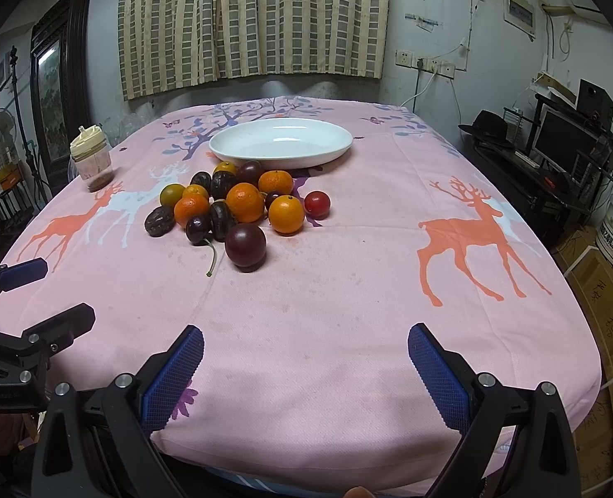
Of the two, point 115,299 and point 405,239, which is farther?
point 405,239

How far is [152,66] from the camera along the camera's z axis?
0.91 m

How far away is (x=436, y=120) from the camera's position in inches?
45.45

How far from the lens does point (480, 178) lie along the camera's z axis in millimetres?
382

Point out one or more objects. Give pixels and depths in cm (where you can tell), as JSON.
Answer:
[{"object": "checked curtain", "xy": [256, 27]}, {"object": "white wall", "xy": [430, 15]}, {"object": "dark desk", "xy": [506, 163], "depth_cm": 87.8}]

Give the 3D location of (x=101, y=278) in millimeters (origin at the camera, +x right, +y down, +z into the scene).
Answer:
(-226, 31, 213)

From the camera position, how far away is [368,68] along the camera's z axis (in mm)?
942

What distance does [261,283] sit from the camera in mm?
214

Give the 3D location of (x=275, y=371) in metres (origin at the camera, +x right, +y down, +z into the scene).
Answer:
(-0.020, 0.079, 0.150)

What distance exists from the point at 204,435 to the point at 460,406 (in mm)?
136

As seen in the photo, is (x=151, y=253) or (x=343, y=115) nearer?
(x=151, y=253)

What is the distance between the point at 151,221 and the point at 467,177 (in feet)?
1.61

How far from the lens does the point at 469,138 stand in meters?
1.13

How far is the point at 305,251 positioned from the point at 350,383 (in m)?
0.13

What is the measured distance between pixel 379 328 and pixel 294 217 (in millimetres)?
133

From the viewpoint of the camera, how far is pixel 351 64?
94.3 cm

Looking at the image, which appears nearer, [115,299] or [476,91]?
[115,299]

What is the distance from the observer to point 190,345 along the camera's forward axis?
0.300ft
